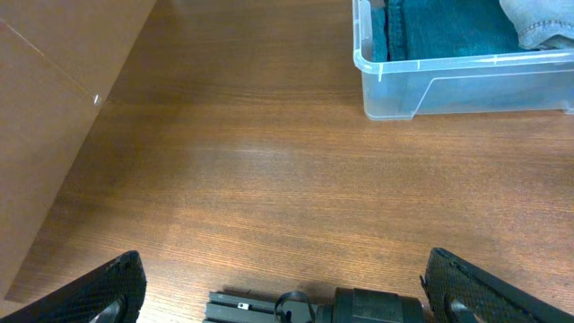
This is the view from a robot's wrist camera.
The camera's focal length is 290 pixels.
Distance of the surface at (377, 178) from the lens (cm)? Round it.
43cm
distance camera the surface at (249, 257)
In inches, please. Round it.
16in
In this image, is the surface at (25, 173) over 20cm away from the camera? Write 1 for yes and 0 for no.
1
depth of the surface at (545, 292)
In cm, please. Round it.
33cm
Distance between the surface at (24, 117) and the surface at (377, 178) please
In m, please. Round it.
0.57m
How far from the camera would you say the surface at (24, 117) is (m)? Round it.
0.47m
